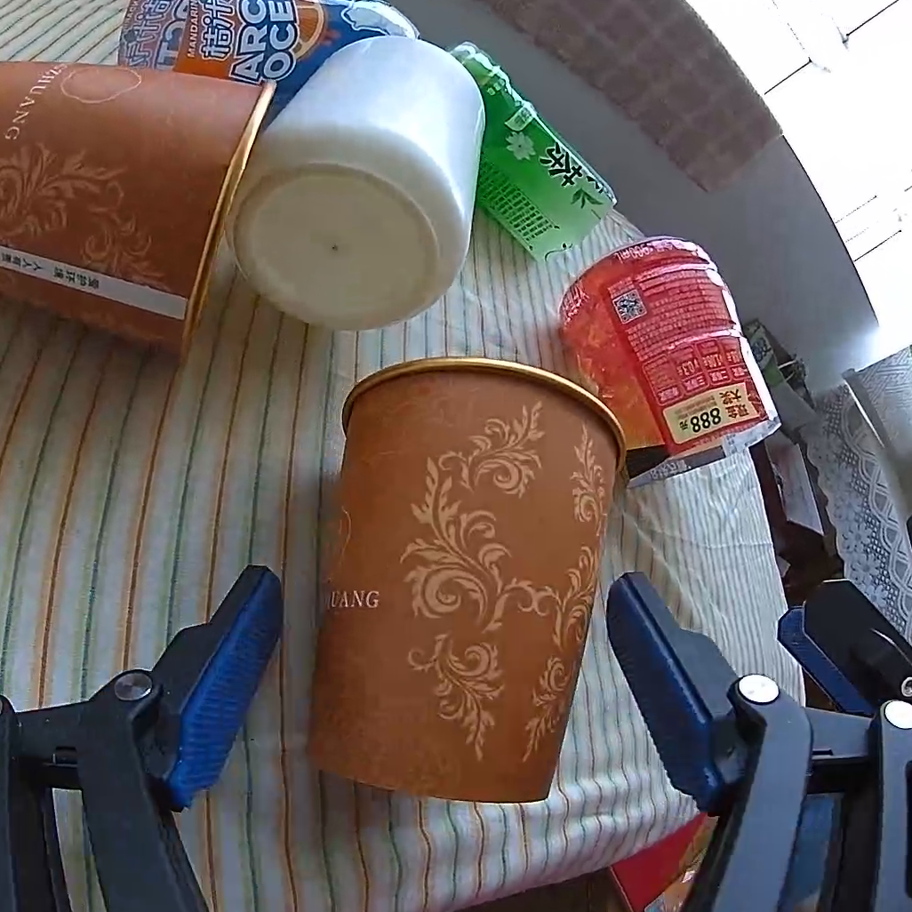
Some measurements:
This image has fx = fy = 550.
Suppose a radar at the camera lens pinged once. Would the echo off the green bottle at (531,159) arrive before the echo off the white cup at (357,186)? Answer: No.
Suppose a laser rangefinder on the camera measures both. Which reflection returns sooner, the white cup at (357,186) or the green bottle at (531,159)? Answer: The white cup.
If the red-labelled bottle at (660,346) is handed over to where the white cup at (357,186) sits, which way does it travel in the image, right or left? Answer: Left.
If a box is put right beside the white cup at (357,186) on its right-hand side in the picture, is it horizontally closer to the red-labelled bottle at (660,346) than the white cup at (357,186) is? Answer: Yes.
